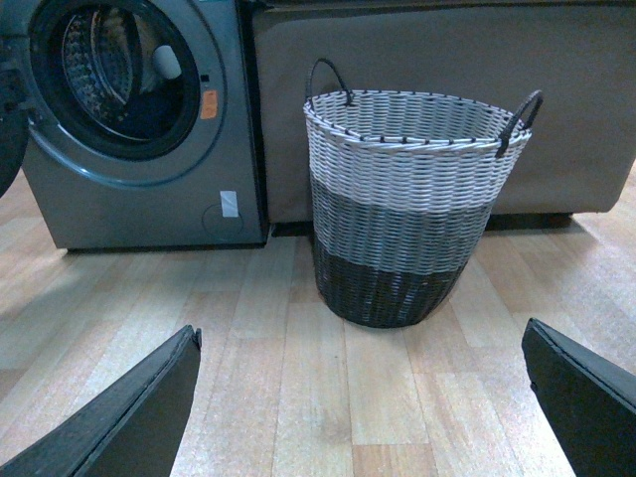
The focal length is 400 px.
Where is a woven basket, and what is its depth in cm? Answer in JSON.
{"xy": [411, 168], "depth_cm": 64.2}
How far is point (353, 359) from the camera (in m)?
0.773
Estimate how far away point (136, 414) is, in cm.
7.6
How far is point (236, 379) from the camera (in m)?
0.734
